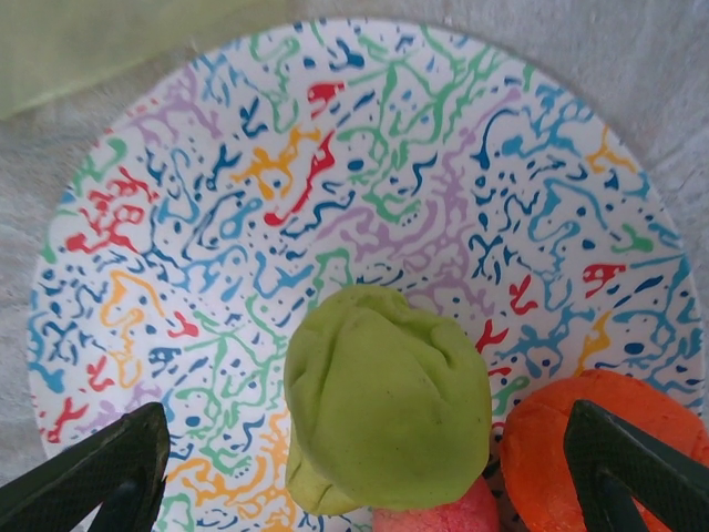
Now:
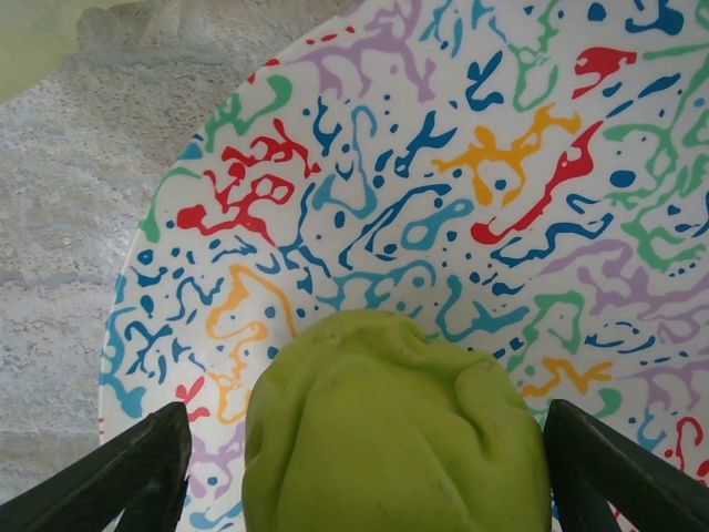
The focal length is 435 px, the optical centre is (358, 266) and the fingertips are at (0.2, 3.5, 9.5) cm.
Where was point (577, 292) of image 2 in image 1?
[343, 248]
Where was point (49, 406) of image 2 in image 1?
[3, 401]
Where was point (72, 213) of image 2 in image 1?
[2, 256]
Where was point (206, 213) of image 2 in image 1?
[86, 238]
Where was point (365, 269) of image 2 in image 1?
[200, 258]
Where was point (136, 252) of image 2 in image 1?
[41, 272]
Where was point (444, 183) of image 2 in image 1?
[241, 190]
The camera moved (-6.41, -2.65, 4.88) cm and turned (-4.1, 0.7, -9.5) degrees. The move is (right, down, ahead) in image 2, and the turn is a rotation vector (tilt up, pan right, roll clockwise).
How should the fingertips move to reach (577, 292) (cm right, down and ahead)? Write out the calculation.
Same point in image 1: (343, 248)
Lens distortion: small
Without the rotation = (343, 248) rotated by (4.1, -0.7, 9.5) degrees = (343, 214)
Shift in x = 343 − 577 = -234 px
Pixels from centre = 343 − 358 = -15 px
Depth = (focal length × move right − pixels from centre × move ahead) / shift = (435 × (-6.41) − (-15) × 4.88) / (-234) = (-2788.35 − (-73.2)) / (-234) = -2715.15 / (-234) = 11.6 cm
Right of the camera = (x − centre x) × depth / focal length = (577 − 358) × 11.6 / 435 = 5.8 cm
Down from the camera = (y − centre y) × depth / focal length = (292 − 266) × 11.6 / 435 = 0.7 cm
Offset = (right, down, depth) − fingertips = (5.8, 0.7, 11.6) − (0.2, 3.5, 9.5) = (5.6, -2.8, 2.1) cm
Between the fingers? no
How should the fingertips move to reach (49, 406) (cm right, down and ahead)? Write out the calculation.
Same point in image 1: (3, 401)
Lens distortion: small
Without the rotation = (3, 401) rotated by (4.1, -0.7, 9.5) degrees = (-15, 309)
Shift in y = 309 − 406 = -97 px
Pixels from centre = 309 − 266 = 43 px
Depth = (focal length × move down − pixels from centre × move ahead) / shift = (435 × (-2.65) − 43 × 4.88) / (-97) = (-1152.75 − 209.84) / (-97) = -1362.59 / (-97) = 14.0 cm
Right of the camera ≈ -10.1 cm
Down from the camera ≈ 4.6 cm
Offset = (right, down, depth) − fingertips = (-10.1, 4.6, 14.0) − (0.2, 3.5, 9.5) = (-10.3, 1.1, 4.5) cm
Between the fingers? no
